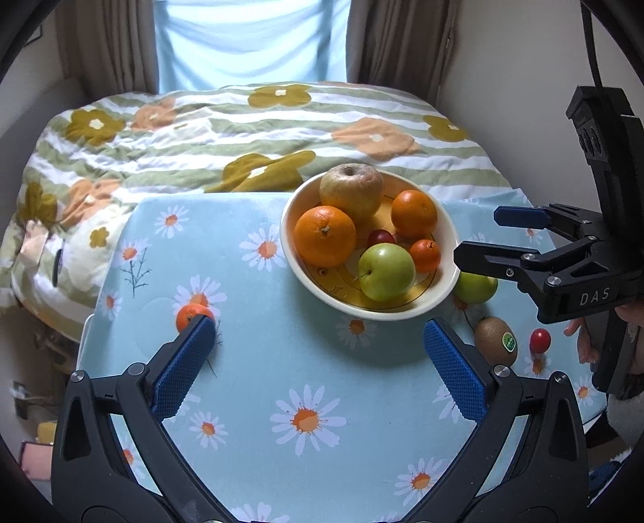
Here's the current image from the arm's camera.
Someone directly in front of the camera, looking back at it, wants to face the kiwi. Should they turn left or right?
left
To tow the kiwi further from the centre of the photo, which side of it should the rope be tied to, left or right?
right
